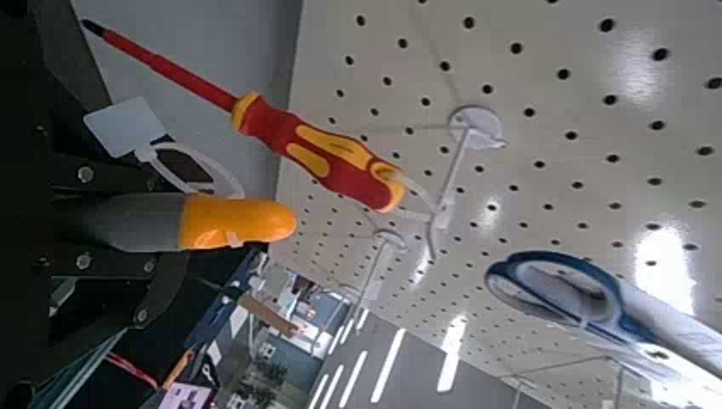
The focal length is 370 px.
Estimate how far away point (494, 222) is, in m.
0.305
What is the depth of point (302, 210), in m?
0.419
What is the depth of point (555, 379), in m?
0.484
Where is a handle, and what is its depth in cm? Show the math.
Pixel: (332, 155)
Edges: (233, 109), (402, 194)
Span in pixels = √((402 − 233)² + (194 − 109)²) = 189 px
Actual span ≈ 9.9 cm
Depth = focal length × actual span ÷ span in pixels = 370 × 9.9 ÷ 189 = 19.4 cm
